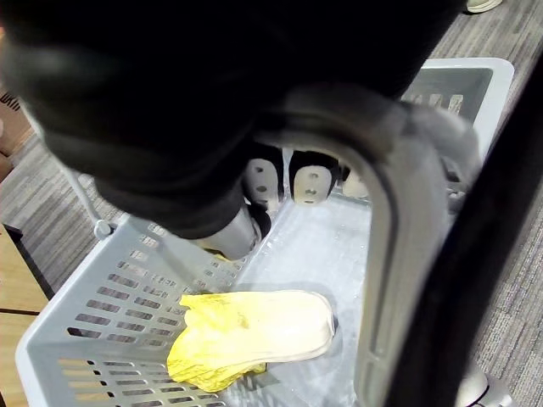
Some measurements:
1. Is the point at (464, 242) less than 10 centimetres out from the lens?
yes
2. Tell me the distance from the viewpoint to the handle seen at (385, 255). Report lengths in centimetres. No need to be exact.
around 7 centimetres
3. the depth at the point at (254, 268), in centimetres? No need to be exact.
around 36 centimetres
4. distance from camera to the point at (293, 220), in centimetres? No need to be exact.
around 38 centimetres
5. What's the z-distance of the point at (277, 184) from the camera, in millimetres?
around 96 millimetres
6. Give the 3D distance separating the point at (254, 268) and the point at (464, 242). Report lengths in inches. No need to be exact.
around 12 inches
